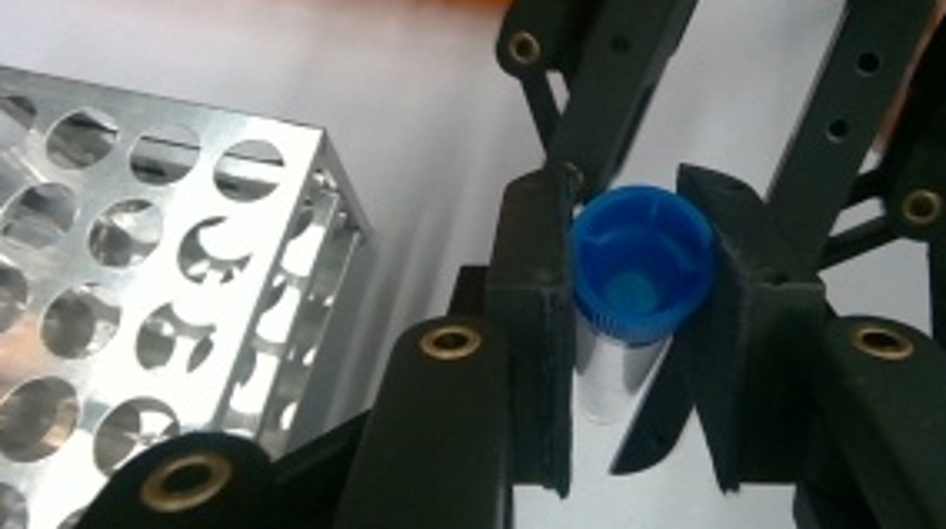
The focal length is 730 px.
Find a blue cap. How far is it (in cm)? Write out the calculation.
Location: (641, 234)
Endpoints: (637, 186), (651, 342)
Span in the image = √((651 − 637)² + (342 − 186)²) = 157 px
Actual span ≈ 1.9 cm
Distance = focal length × actual span ÷ span in the image = 730 × 1.9 ÷ 157 = 8.8 cm
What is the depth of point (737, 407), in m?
0.077
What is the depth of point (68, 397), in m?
0.167
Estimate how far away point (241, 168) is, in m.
0.196
